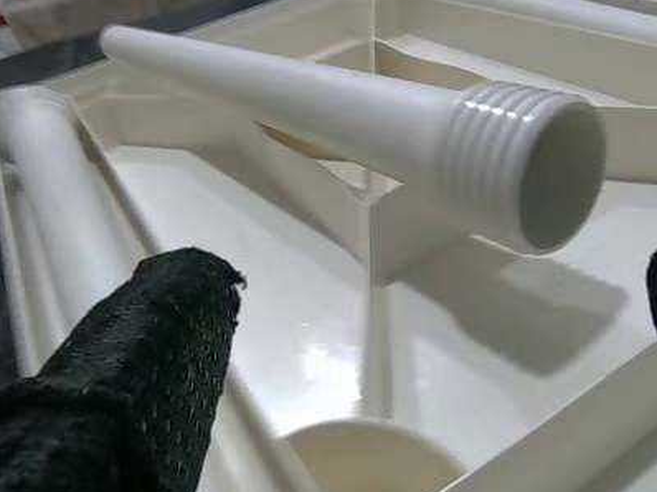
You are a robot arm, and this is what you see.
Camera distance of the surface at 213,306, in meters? It's roughly 0.094 meters from the lens.
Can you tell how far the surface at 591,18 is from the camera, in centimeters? Roughly 32.0 centimeters.
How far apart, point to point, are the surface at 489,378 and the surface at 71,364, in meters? Close to 0.145 meters.
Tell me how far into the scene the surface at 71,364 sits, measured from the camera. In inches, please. Approximately 2.7 inches.
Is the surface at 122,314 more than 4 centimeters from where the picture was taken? yes
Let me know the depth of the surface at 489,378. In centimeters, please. Around 19.3 centimeters.
